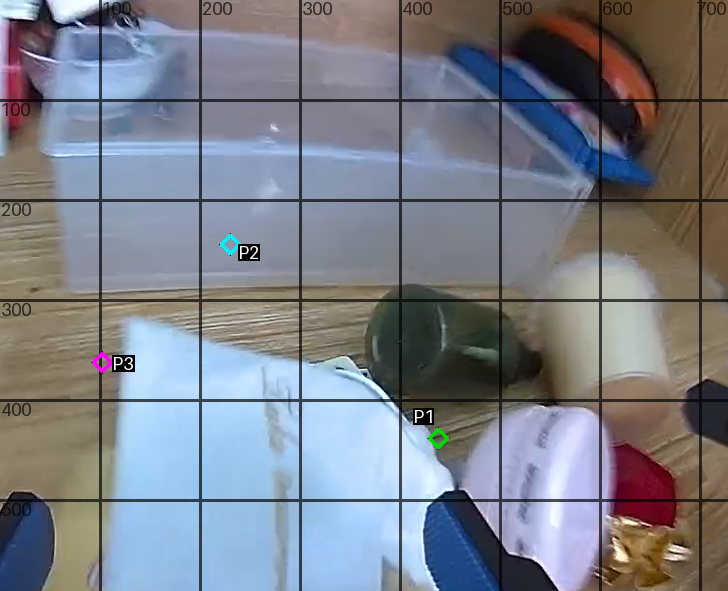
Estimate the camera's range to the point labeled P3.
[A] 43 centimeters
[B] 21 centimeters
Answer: [B] 21 centimeters
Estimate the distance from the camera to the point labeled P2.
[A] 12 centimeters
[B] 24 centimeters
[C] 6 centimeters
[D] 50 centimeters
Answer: [B] 24 centimeters
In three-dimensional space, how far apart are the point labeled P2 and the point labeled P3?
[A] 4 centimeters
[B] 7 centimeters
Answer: [B] 7 centimeters
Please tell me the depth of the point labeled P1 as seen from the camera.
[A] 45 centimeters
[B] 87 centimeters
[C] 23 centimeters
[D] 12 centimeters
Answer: [C] 23 centimeters
